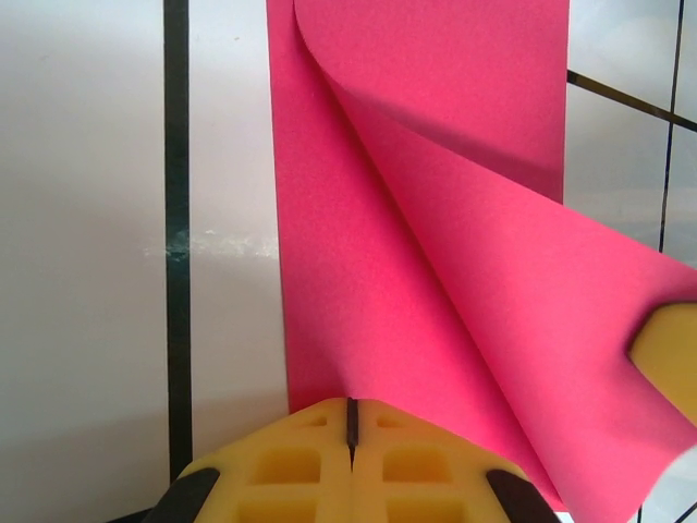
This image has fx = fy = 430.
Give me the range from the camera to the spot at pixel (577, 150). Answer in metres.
0.141 metres.

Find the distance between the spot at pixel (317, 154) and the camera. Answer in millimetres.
87 millimetres.

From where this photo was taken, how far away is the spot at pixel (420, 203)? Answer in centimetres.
8.9 centimetres.

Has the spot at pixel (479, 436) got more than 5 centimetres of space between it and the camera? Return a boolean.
True

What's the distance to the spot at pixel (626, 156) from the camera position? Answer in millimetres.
161 millimetres.

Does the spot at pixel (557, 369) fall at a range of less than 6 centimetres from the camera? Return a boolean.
False

